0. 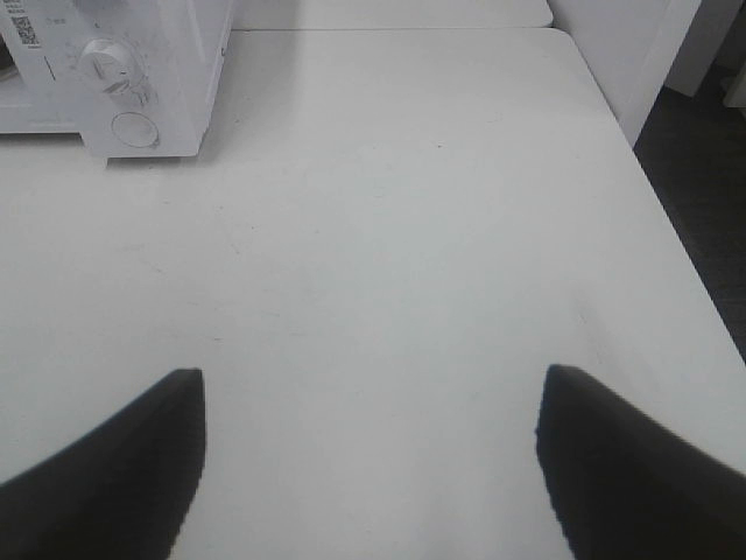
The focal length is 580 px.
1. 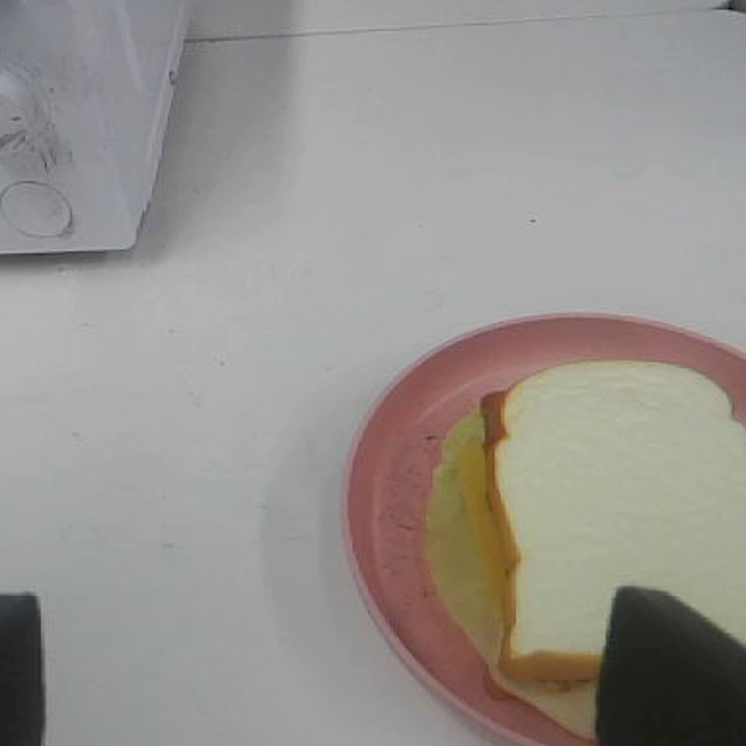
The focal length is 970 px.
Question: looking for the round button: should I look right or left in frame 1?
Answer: left

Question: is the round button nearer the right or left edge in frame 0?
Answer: left

